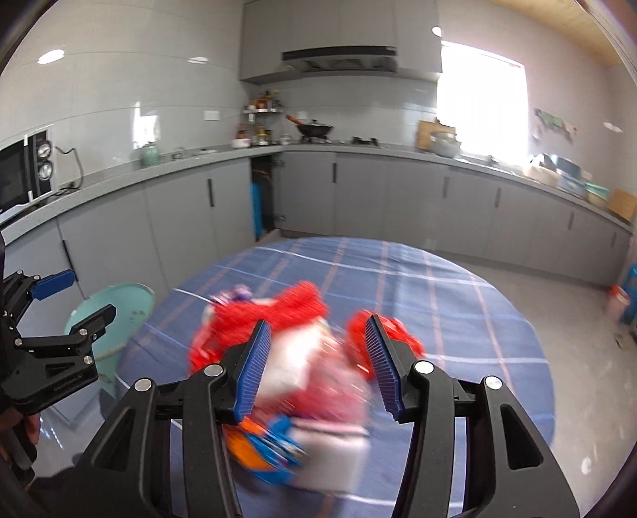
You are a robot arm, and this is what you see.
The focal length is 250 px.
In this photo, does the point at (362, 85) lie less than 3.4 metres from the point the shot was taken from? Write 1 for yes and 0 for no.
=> 1
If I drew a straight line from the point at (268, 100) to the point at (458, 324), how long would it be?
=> 2.42 metres
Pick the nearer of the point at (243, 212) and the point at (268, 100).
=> the point at (243, 212)
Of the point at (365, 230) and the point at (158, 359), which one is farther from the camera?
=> the point at (365, 230)
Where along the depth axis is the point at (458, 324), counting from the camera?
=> 0.30 metres
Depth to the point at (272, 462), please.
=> 0.11 metres
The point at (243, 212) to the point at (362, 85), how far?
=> 1.61 metres
